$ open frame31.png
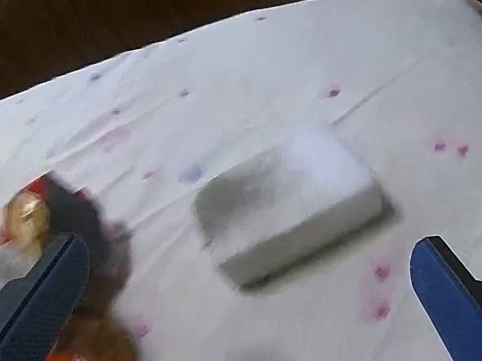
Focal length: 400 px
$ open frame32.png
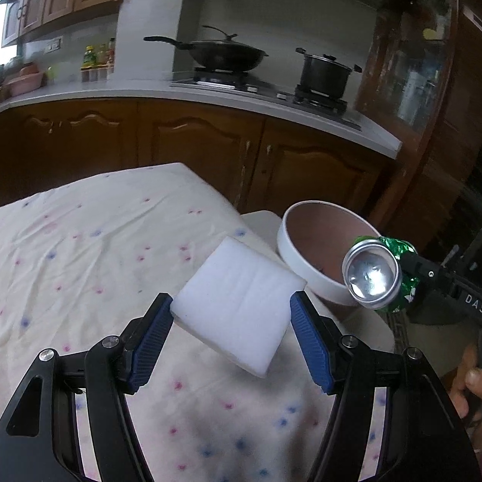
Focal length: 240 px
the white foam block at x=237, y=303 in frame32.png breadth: 2.1 in
